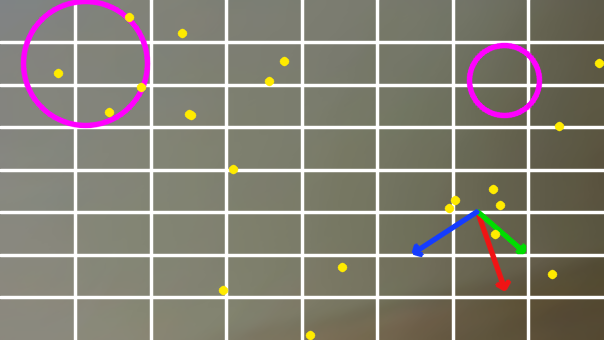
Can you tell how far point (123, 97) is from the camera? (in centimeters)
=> 61.8 centimetres.
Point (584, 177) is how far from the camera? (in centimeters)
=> 64.9 centimetres.
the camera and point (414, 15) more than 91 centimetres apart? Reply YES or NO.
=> NO.
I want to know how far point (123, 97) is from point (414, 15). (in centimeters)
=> 26.2 centimetres.
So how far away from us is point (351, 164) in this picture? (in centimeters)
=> 64.0 centimetres.
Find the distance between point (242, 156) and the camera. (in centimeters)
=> 63.5 centimetres.
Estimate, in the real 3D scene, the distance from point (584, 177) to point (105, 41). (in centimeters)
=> 46.2 centimetres.
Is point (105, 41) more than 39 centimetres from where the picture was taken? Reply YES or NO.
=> YES.
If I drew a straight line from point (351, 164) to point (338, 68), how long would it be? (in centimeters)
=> 9.0 centimetres.
